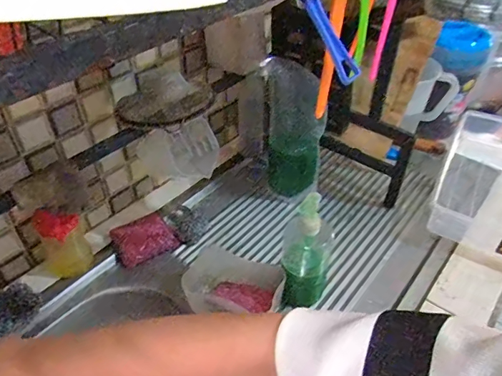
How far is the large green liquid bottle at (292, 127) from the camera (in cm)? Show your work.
Edge pixels: (289, 59), (298, 200)
Real size: about 25.9 cm
Size in the image = sqrt((298 - 289)^2 + (200 - 59)^2) = 141 px
Focal length: about 430 px
Distance = focal length * real size / size in the image = 430 * 25.9 / 141 = 79.0 cm
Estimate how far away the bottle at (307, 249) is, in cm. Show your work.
Edge pixels: (312, 192), (301, 307)
Real size: about 16.9 cm
Size in the image = sqrt((312 - 301)^2 + (307 - 192)^2) = 116 px
Distance = focal length * real size / size in the image = 430 * 16.9 / 116 = 62.6 cm
